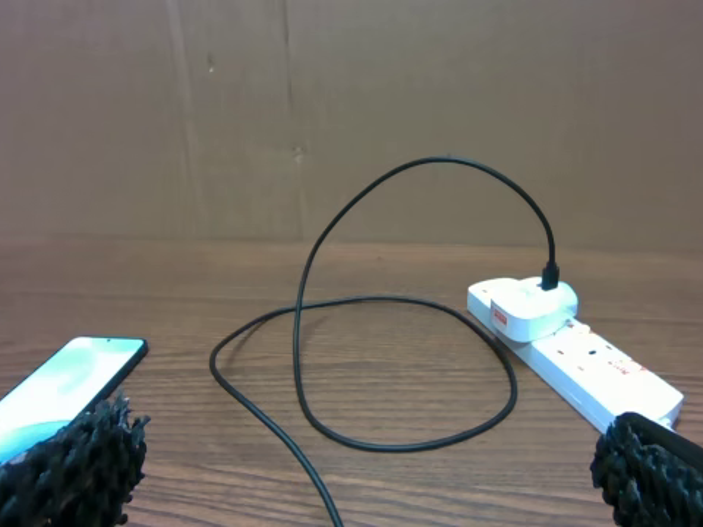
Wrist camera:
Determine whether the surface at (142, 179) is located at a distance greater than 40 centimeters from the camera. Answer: Yep.
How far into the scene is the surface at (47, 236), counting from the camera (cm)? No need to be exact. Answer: 72 centimeters.
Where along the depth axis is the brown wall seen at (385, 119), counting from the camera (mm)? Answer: 571 millimeters.
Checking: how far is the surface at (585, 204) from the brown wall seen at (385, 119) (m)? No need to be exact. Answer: 0.27 meters.
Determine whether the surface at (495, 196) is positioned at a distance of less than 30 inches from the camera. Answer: Yep.
